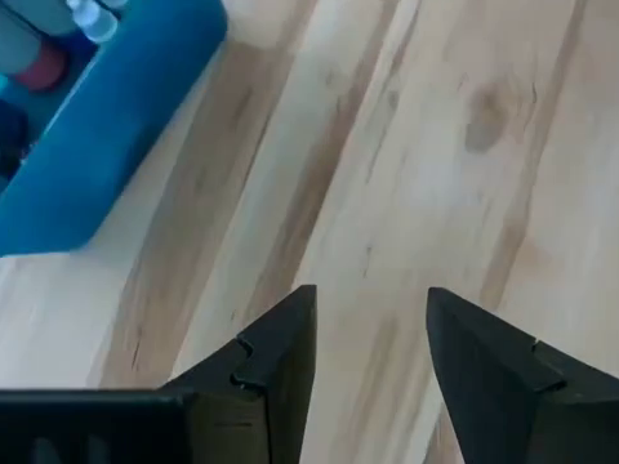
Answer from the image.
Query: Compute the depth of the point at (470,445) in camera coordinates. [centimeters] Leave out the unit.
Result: 7.9
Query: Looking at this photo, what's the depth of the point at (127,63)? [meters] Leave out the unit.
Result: 0.194
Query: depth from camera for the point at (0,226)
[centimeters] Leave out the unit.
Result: 18.4
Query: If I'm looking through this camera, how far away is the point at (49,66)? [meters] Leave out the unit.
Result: 0.247
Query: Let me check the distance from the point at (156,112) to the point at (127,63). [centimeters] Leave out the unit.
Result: 3.7
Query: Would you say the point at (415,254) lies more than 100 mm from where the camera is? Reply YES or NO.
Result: YES
